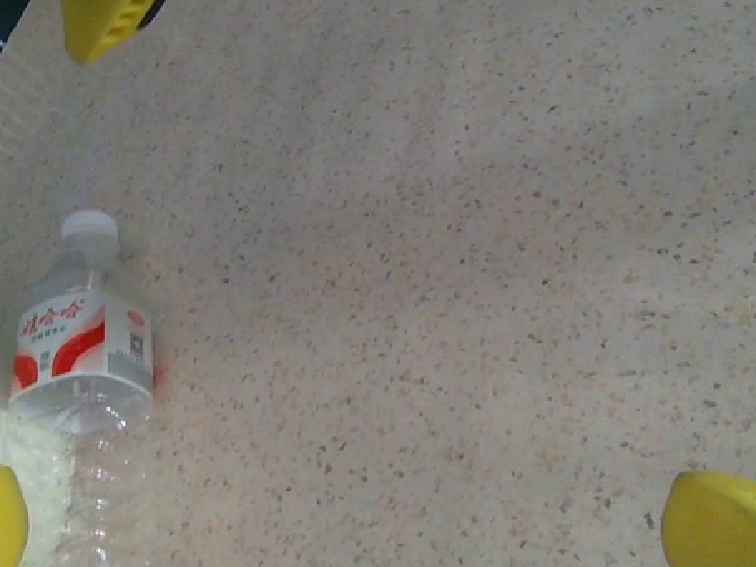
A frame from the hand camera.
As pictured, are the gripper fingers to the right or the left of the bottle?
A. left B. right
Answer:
B
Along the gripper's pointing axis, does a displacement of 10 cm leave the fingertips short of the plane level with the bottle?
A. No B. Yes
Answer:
B
